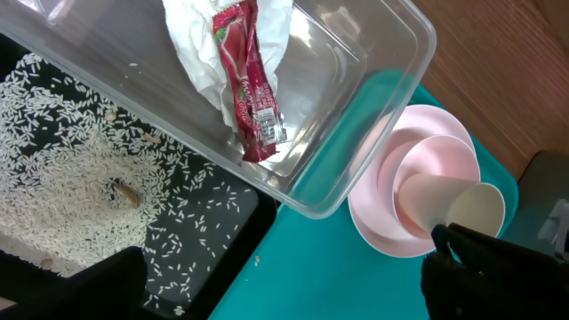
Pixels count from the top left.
### Tell me the sideways distance I'd have to cover to line up with the sauce packet at <244, 84>. Answer in mm. No need to be exact. Leave out the unit. Positive means left.
+35

### If I want the fingers aimed exactly at the crumpled napkin at <192, 36>, how do I shift them without going forward (mm)? No need to be exact. Leave out the unit. Positive means left and down.
[+79, -60]

### Does the black tray at <233, 213> lie left or right of the jaws?
left

### distance gripper fingertips→the rice grains at <72, 169> (mm)? No need to be exact. Leave out the unit.
255

### How big a vertical shift, in the tool frame, aims the gripper at the sauce packet at <244, 84> (mm)? No need to be exact. Leave out the unit. Count down as positive.
-22

### Tool tip moves 300 mm along its heading. Still short of the crumpled napkin at <192, 36> afterwards? Yes or no?
No.

